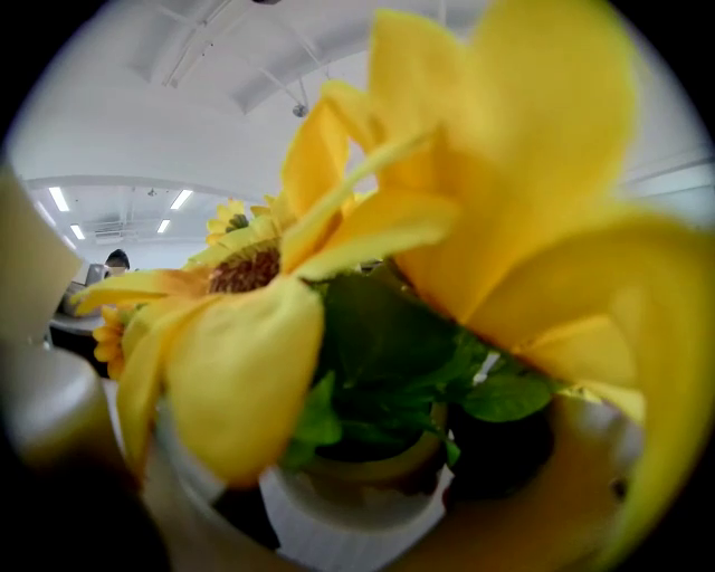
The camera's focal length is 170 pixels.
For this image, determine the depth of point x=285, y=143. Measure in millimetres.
2512
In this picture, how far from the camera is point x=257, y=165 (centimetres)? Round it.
209
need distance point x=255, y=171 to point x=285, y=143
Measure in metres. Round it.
1.09
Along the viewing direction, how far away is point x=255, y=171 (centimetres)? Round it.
208
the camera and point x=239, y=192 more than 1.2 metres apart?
Yes.
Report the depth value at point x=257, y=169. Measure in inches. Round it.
83
